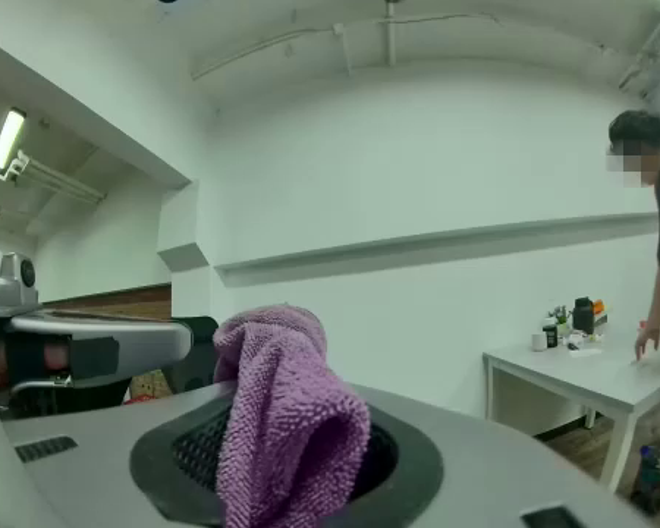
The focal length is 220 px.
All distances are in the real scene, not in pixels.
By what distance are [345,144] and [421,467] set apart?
1742mm

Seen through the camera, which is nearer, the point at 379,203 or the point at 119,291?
the point at 379,203

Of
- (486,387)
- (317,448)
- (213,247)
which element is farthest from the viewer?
(213,247)

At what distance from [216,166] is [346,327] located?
170.4 centimetres

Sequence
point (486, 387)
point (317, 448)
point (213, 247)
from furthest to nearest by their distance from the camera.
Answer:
point (213, 247)
point (486, 387)
point (317, 448)

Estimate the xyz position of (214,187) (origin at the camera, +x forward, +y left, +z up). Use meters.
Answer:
(1.639, 0.939, 0.658)

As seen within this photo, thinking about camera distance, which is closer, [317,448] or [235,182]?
[317,448]

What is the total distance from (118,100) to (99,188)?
2392mm

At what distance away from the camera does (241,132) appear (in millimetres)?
1734

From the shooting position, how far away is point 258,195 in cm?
155.3

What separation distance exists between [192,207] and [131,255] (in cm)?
114.1

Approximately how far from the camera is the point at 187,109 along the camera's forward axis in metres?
1.422

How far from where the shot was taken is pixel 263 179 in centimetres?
157.6

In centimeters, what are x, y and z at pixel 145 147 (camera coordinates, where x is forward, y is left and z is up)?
(102.6, 113.0, 77.0)

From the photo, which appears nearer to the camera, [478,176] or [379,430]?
[379,430]

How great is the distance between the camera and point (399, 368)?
1318 millimetres

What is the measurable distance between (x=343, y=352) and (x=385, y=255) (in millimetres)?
691

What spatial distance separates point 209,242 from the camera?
1.491 m

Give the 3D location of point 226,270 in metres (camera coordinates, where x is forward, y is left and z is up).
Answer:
(1.641, 0.823, -0.048)

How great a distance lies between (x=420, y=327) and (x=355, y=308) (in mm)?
429

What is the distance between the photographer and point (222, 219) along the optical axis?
156.8 centimetres

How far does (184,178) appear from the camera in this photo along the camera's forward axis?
4.651 feet

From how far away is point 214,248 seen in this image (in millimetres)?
1524
